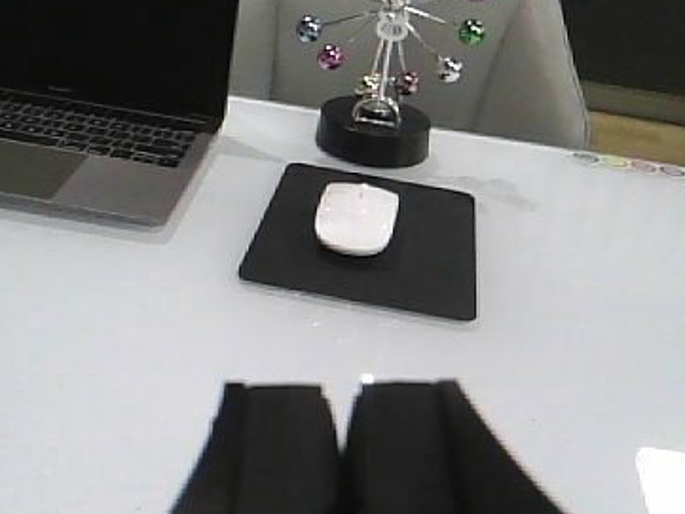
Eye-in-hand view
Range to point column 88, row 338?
54.4 centimeters

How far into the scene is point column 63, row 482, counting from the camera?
44.5 centimeters

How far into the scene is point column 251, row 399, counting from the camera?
11.4 centimeters

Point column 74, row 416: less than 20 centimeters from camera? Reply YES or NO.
NO

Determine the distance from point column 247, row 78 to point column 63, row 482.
65.8 centimeters

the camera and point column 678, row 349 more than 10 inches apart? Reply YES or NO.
YES

